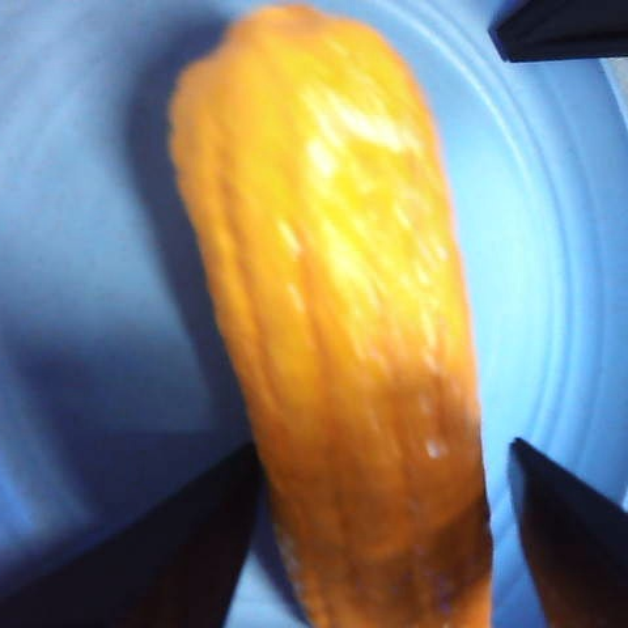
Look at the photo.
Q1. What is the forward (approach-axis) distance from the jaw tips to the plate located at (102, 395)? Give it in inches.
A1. 0.3 inches

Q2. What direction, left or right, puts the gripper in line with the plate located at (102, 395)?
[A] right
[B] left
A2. [B]

